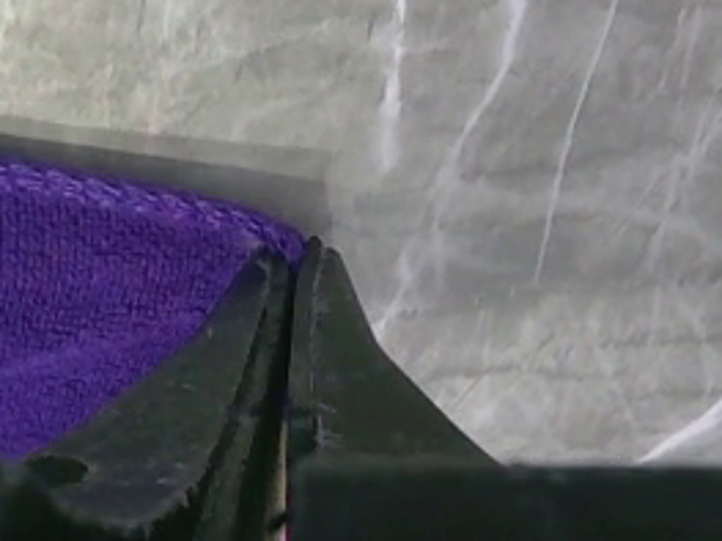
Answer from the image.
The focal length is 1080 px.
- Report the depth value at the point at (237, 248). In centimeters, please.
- It's about 14.8cm away.
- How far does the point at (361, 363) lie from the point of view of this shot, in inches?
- 4.0in or so.
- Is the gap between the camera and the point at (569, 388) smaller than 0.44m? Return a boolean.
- true
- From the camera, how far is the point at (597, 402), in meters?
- Roughly 0.182m.
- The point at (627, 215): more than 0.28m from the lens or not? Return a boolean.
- false
